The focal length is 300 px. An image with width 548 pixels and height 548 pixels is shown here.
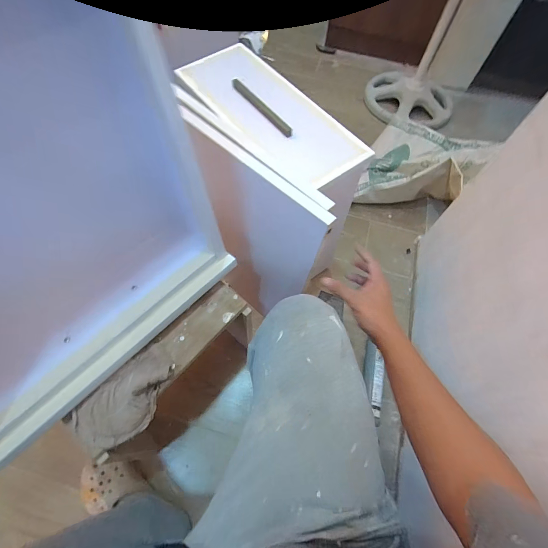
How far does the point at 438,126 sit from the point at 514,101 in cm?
38.5

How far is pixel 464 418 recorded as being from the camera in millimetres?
373

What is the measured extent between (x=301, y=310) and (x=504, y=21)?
1.728 m

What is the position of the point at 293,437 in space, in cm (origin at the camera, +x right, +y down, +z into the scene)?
(2.4, 20.4, 37.7)

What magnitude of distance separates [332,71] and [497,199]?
1.296 meters

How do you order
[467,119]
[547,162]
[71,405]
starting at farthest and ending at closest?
[467,119] → [547,162] → [71,405]

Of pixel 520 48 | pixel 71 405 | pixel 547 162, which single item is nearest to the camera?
pixel 71 405

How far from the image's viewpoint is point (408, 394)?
0.408 meters

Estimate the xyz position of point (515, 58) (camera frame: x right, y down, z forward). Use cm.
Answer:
(107.4, -96.1, 134.6)

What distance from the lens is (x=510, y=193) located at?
2.073 feet

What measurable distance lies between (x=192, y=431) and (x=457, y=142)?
139.1 centimetres

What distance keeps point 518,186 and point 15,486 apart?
1264 millimetres

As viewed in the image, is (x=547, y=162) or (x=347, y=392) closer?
(x=347, y=392)

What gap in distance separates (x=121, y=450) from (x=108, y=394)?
1.029 feet

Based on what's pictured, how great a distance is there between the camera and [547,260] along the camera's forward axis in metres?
0.510

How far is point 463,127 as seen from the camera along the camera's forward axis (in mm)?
1650

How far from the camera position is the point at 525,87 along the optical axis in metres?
1.380

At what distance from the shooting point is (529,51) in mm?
1296

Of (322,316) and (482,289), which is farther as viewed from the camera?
(482,289)

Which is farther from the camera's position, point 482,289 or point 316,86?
point 316,86

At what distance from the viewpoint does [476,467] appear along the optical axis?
1.098ft

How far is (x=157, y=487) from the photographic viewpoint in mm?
716

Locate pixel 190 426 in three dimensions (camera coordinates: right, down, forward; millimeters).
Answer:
(-216, 397, 787)
